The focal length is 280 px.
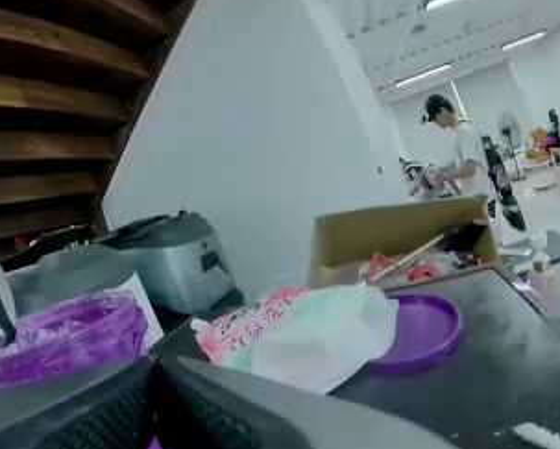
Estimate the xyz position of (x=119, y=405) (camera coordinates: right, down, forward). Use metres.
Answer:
(-0.043, 0.056, 0.064)

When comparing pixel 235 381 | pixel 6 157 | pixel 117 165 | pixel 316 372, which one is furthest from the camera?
pixel 117 165

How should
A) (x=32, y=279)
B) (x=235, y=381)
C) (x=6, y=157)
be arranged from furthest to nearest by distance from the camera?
(x=6, y=157) > (x=32, y=279) > (x=235, y=381)

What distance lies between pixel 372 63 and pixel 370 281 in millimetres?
4644

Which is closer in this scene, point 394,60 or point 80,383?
point 80,383

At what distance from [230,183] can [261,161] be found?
20.5 centimetres

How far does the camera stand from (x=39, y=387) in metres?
0.05

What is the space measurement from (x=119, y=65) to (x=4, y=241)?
1250 mm

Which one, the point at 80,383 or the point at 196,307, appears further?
the point at 196,307

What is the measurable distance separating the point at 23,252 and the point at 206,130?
45.67 inches

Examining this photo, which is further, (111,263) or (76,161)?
(76,161)

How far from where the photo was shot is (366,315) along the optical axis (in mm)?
325

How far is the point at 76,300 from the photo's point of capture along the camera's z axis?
25.0 cm

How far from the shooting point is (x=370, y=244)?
95.9 centimetres

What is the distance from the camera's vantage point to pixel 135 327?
18.7 cm

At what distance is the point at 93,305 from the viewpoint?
0.25 meters

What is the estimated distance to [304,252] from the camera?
58.58 inches

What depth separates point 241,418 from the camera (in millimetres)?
62

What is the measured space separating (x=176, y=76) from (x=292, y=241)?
1118 mm

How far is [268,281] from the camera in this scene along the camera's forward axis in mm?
1537

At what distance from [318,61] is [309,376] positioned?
1.41 m

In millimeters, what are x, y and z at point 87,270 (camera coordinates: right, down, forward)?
(-424, 112, 520)

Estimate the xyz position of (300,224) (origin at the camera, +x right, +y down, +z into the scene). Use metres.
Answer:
(0.102, 0.000, 1.468)
